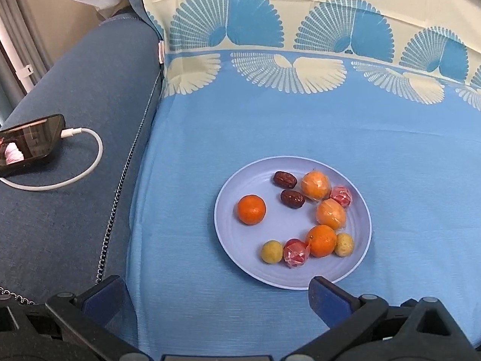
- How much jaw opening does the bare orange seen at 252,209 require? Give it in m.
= 0.038
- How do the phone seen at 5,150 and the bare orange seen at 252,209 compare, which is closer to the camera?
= phone
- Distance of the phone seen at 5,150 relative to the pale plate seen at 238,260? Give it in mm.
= 285
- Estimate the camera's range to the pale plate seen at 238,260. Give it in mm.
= 306
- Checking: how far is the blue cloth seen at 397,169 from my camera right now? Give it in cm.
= 38.7
